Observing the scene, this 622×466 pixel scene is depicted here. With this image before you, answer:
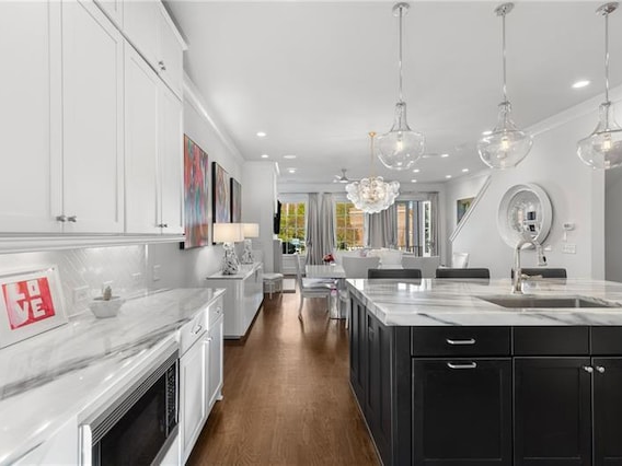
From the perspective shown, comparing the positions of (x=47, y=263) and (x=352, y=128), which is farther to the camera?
(x=352, y=128)

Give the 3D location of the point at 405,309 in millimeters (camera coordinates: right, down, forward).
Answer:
(506, 409, 1933)

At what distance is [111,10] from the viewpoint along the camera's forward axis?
1.62 metres

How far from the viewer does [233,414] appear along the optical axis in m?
2.66

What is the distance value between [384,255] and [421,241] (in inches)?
178

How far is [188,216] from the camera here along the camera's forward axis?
11.7 ft

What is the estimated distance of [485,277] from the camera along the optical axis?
140 inches

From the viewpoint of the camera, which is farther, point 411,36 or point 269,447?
point 411,36

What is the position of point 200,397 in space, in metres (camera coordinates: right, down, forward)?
(-0.69, 1.04, 2.21)

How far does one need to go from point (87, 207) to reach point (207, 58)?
6.79 ft

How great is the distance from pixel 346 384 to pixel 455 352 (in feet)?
5.24

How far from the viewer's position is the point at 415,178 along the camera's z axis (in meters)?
10.1

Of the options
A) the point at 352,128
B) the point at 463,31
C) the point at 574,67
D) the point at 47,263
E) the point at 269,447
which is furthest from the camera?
the point at 352,128

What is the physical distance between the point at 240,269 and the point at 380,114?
285 cm

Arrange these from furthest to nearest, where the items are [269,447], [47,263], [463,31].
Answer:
[463,31]
[269,447]
[47,263]

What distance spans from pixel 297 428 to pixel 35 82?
8.02 feet

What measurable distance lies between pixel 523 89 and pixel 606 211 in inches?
86.1

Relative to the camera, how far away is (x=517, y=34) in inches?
109

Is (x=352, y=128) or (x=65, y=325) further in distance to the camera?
(x=352, y=128)

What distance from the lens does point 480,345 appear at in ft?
6.09

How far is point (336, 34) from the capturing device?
2.68 m

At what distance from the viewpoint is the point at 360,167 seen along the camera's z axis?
8.01 meters

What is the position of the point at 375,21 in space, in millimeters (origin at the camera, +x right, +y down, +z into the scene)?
(449, -1495, 2530)
